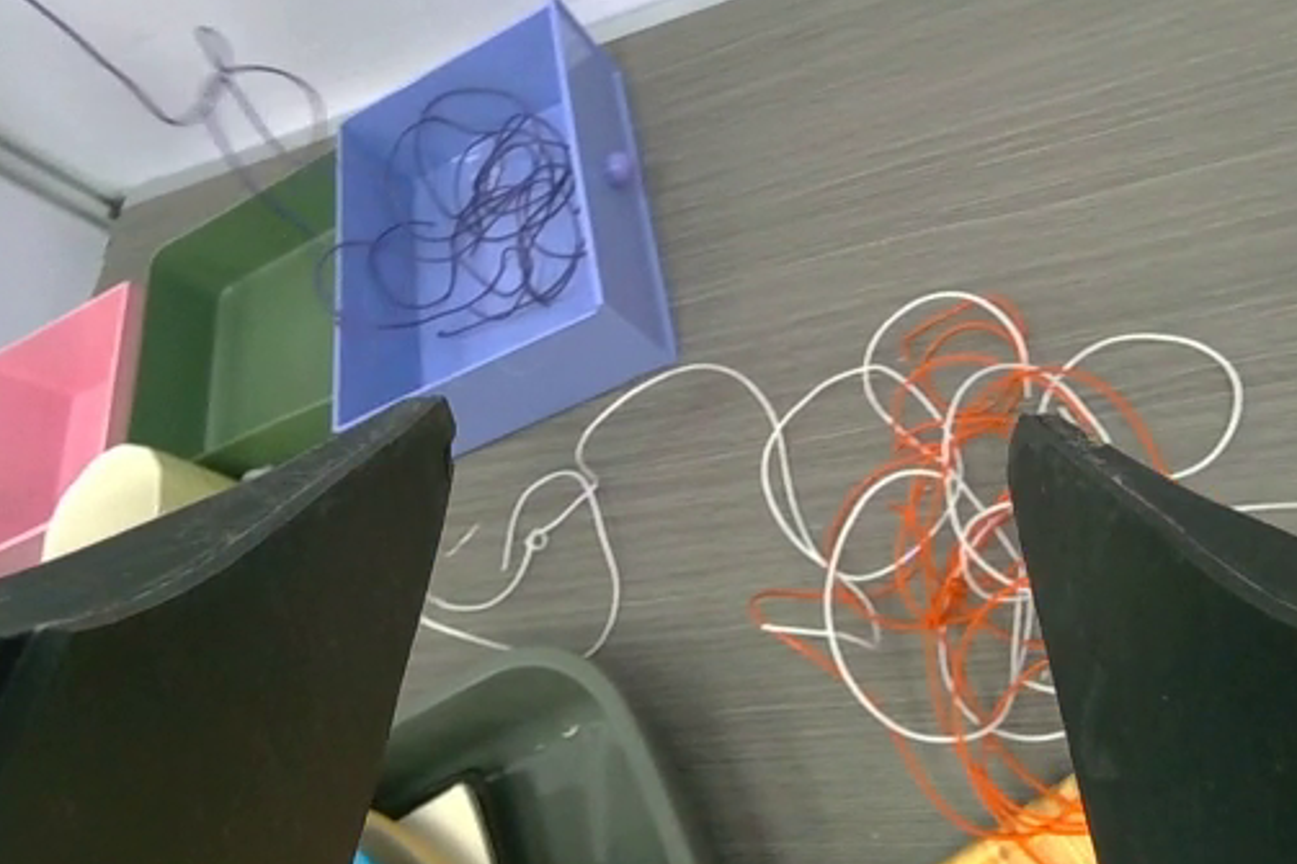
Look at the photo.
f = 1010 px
Which way, left or right, should the pink box @ (50, 408) be dragged across the image to reach the blue box @ (416, 150)? Answer: right
If someone slid the blue box @ (416, 150) over to the pink box @ (50, 408), would it travel up or down in the frame? Answer: down
Is the 10 cm opening of the gripper wide enough for the blue box @ (416, 150)? Answer: no
Considering only the vertical axis of the image, is the green box @ (233, 395) down or up from the blue box @ (416, 150)? Answer: down
